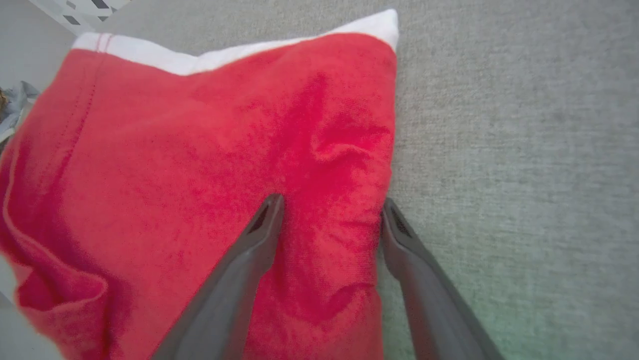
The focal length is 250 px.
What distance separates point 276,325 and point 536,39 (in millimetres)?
154

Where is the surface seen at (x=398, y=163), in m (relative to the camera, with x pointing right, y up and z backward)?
(0.032, 0.007, -0.103)

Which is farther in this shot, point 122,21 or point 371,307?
point 122,21

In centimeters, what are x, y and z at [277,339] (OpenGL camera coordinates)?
(-1.7, -6.3, -9.6)

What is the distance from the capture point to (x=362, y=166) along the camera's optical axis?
3.75 inches

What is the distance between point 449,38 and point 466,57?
1.3 cm

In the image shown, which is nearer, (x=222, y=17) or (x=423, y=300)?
(x=423, y=300)

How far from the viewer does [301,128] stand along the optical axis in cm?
10.7

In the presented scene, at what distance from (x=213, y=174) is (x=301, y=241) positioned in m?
0.054

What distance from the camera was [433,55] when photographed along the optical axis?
0.110m

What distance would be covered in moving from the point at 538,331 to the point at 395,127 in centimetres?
8.5

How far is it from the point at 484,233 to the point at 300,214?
0.223ft

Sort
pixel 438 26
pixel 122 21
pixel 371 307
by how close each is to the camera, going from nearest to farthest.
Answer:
1. pixel 371 307
2. pixel 438 26
3. pixel 122 21

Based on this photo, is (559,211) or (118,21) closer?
(559,211)

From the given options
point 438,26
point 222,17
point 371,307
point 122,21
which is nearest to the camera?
point 371,307

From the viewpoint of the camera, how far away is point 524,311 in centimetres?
7.6

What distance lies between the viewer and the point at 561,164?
81mm

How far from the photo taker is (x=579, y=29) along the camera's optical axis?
0.090 metres

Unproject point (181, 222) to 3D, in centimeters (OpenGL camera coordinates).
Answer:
(-6.7, -2.1, -11.9)

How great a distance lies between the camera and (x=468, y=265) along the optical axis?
8.5 centimetres

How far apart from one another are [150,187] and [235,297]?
8.9cm

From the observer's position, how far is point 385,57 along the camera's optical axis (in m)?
0.100

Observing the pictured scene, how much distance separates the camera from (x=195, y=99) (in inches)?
5.08
